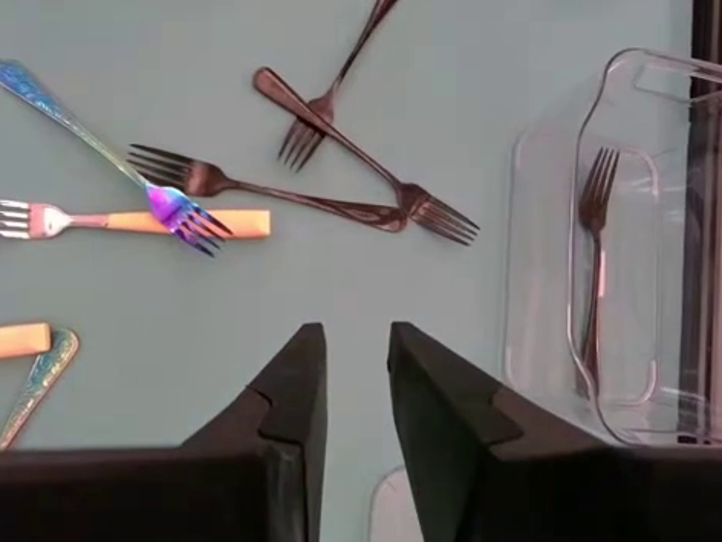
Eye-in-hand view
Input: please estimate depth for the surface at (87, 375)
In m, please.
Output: The depth at the surface at (87, 375) is 0.313 meters.
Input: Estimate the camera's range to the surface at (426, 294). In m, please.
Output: The camera sees the surface at (426, 294) at a depth of 0.398 meters.
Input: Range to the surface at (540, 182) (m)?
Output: Along the camera's viewing axis, the surface at (540, 182) is 0.442 meters out.
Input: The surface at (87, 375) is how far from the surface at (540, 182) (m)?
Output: The surface at (540, 182) and the surface at (87, 375) sit about 0.385 meters from each other.
